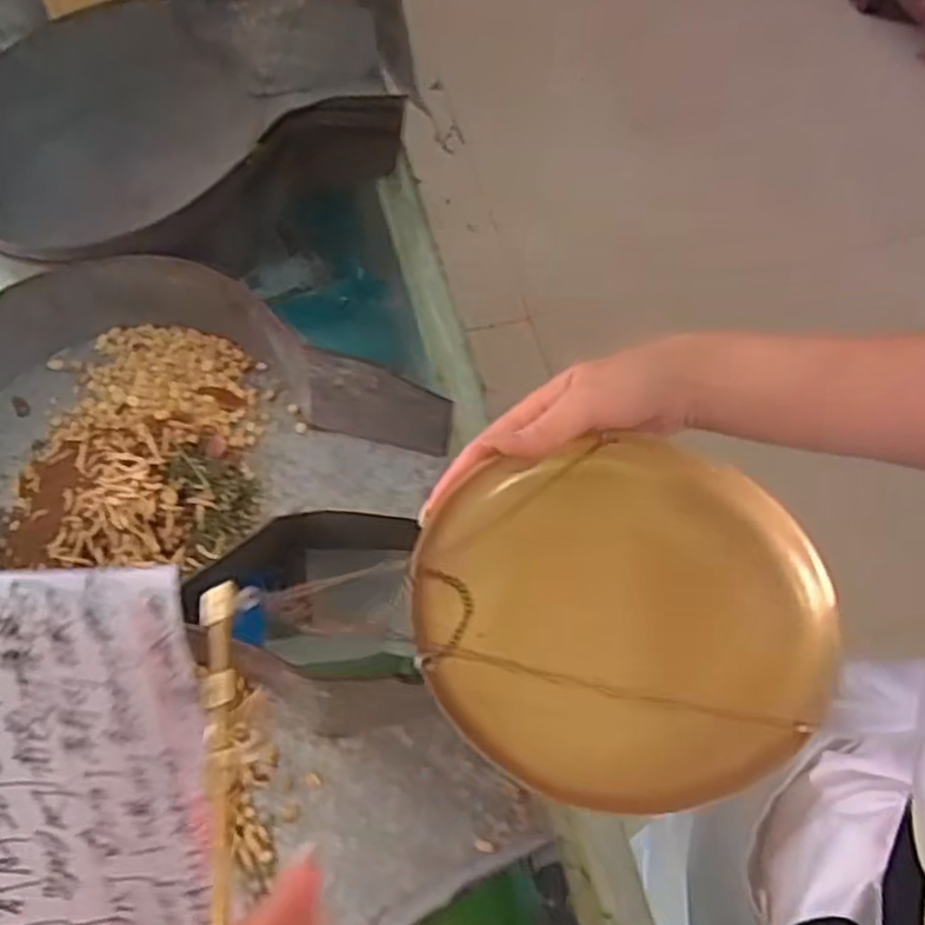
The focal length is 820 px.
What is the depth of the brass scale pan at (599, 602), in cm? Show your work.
Edge pixels: (413, 623), (840, 623)
Actual size ≈ 19.1 cm
Size in the image = 840 - 413 = 427 px
Depth = focal length * actual size / size in the image = 820 * 19.1 / 427 = 36.7 cm
